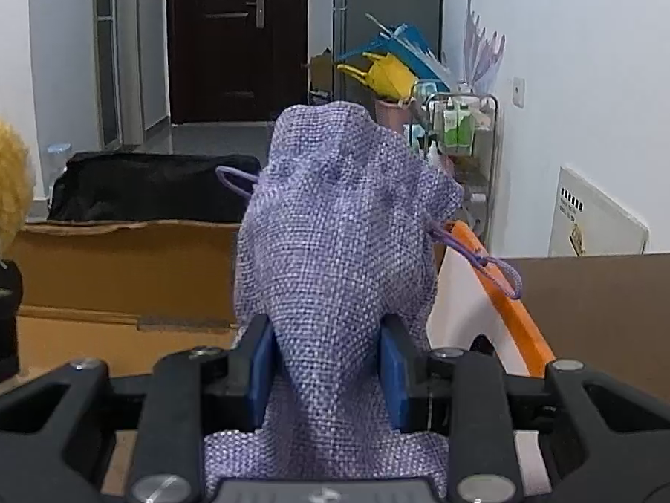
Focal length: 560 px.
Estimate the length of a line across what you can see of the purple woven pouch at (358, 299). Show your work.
Physical span ~ 6.0 cm
Edge pixels: (234, 293), (432, 304)
Span in pixels = sqrt((432 - 234)**2 + (304 - 293)**2) = 198 px
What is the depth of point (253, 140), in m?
4.210
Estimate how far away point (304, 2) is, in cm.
429.9
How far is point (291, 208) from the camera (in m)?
0.161
